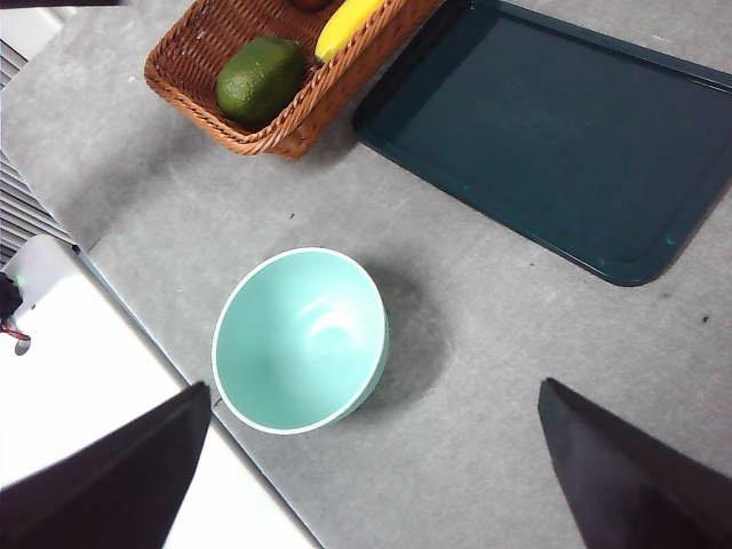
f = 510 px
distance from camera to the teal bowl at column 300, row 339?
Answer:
38.2cm
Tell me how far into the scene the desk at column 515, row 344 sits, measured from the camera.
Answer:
33.2cm
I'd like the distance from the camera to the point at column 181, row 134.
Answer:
51.3cm
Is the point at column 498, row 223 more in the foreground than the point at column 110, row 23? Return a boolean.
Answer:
true
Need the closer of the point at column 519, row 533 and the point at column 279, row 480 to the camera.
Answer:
the point at column 519, row 533
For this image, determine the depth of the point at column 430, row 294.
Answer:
36.5cm
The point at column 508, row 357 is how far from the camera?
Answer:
33.0cm
